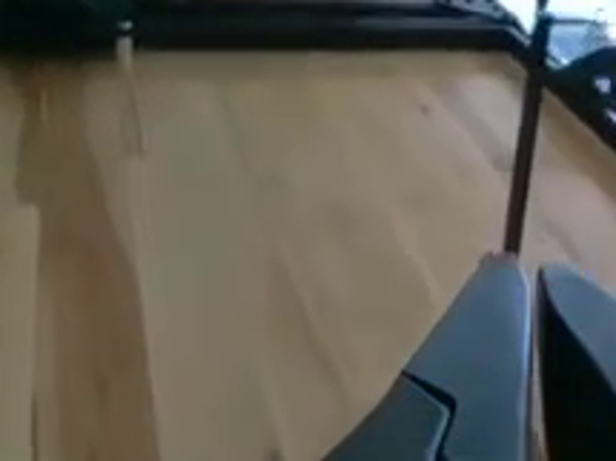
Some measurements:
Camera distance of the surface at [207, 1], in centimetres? Around 76.8 centimetres
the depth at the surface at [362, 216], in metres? Around 0.527 metres
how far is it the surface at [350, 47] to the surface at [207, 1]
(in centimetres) Around 12.3 centimetres
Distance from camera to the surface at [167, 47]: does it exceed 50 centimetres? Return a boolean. True
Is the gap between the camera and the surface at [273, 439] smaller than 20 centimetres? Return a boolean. False
